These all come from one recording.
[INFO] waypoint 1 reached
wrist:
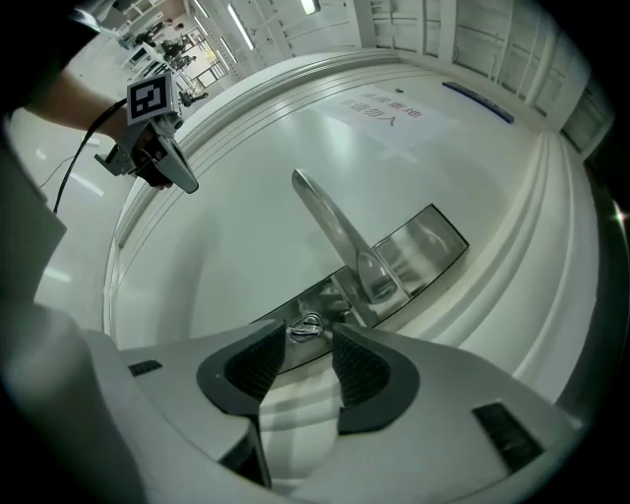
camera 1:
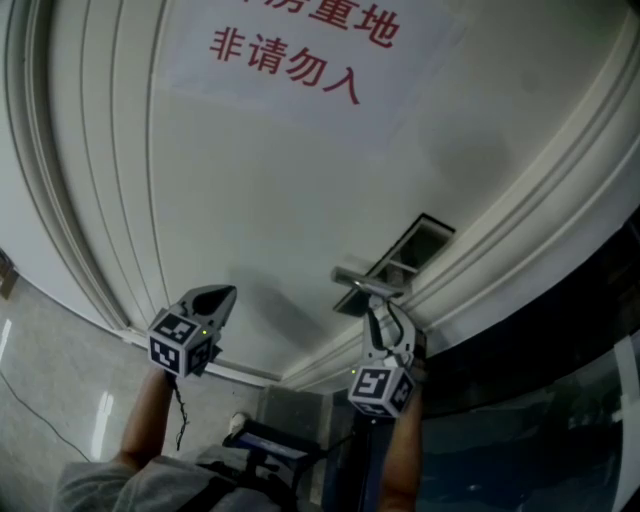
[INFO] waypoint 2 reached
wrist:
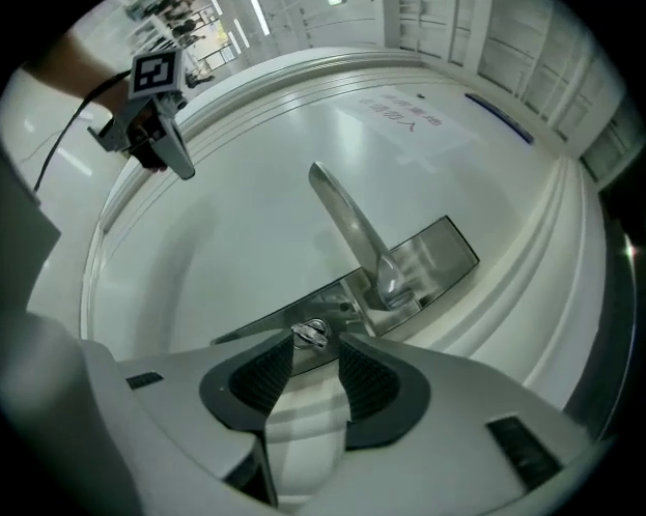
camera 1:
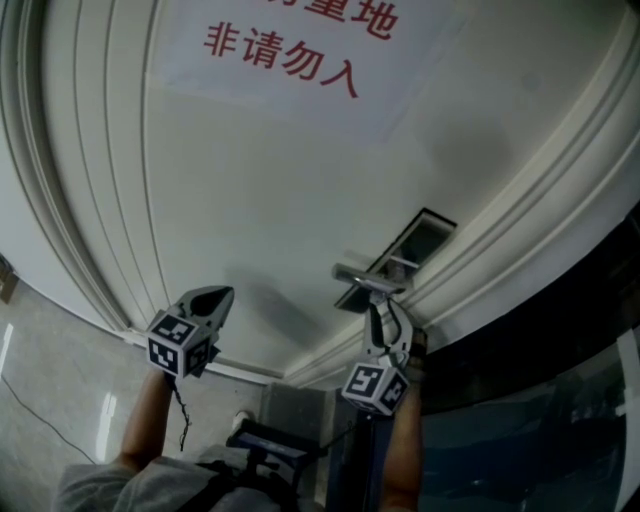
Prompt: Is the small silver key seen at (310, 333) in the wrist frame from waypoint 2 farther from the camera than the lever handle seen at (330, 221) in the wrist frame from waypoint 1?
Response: yes

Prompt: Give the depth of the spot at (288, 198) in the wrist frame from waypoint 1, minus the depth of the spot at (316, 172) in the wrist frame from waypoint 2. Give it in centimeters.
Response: 9.4

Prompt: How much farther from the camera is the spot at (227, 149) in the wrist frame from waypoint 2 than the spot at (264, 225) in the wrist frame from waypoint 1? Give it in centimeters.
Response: 8.3

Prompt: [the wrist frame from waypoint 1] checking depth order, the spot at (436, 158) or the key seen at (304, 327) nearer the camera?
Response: key seen at (304, 327)

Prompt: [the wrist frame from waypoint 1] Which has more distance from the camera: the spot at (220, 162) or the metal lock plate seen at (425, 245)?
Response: spot at (220, 162)

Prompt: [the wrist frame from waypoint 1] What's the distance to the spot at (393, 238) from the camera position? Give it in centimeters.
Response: 15.7

